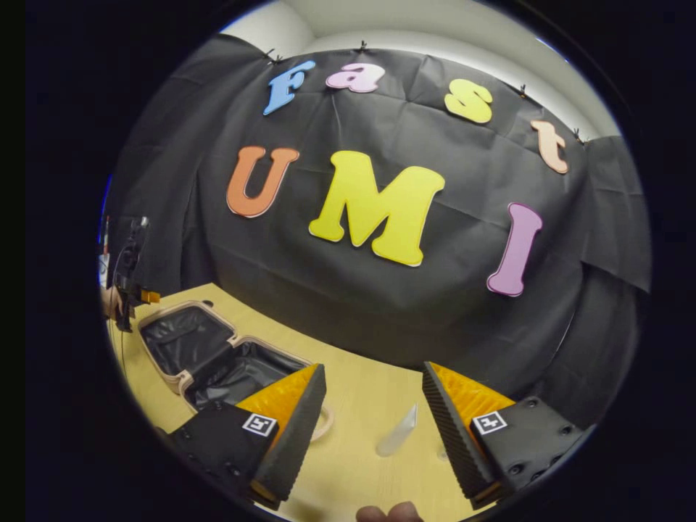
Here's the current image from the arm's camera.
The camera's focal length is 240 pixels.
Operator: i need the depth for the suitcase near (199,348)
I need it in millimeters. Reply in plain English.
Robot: Close to 446 mm.
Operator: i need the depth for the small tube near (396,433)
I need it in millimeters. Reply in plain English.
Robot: Close to 268 mm.
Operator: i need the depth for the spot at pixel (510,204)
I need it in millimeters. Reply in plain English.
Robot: Close to 564 mm.
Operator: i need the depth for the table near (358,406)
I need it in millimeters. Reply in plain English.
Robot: Close to 455 mm.
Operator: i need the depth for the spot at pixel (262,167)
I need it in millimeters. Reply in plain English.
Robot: Close to 774 mm.
